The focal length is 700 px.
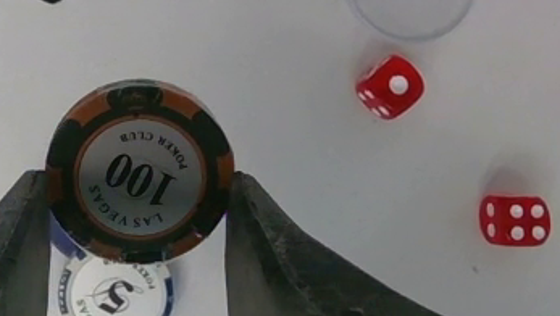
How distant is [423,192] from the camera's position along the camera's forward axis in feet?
0.90

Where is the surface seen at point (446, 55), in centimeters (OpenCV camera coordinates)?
(6.1, -3.9, 27.7)

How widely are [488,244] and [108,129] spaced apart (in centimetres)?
18.2

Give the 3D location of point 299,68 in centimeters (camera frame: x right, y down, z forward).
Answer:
(0.6, -3.4, 26.4)

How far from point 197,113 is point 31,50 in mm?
127

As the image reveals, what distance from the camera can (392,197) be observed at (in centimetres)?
27.1

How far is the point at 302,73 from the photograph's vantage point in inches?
10.40

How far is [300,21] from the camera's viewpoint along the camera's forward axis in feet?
0.87

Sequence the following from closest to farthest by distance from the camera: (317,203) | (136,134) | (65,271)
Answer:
1. (136,134)
2. (65,271)
3. (317,203)

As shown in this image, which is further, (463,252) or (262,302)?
(463,252)

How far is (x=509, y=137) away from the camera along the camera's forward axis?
0.924 ft

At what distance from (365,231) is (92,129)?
0.496 feet

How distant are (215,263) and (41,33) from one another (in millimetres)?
106

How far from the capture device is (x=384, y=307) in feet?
0.28

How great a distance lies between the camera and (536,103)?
0.28 metres

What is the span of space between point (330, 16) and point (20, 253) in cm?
19.3

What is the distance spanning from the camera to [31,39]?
24.1 centimetres

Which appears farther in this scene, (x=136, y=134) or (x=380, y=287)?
(x=136, y=134)

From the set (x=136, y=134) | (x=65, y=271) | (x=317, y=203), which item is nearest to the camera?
(x=136, y=134)

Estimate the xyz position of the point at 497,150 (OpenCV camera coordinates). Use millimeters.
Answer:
(80, -3, 281)

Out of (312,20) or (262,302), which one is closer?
(262,302)

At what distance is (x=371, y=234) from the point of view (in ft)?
0.88

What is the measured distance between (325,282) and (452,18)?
20.7cm
